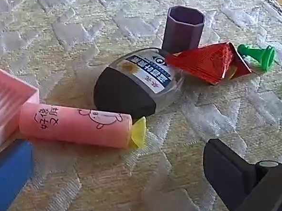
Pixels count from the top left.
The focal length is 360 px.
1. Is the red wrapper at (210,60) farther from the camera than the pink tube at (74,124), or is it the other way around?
red wrapper
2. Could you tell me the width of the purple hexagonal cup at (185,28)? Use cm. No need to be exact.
2
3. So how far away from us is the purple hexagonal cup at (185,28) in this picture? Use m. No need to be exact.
0.19
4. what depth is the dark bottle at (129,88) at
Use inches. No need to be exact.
7
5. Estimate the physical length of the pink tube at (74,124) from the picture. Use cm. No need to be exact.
5
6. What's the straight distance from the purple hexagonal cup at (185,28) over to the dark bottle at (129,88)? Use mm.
46
